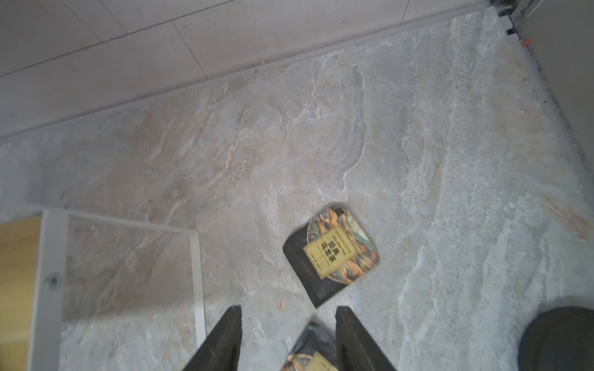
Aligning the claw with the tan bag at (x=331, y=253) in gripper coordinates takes 4.9 cm right and 7.6 cm down.
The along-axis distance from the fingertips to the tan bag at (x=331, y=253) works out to 12.7 cm.
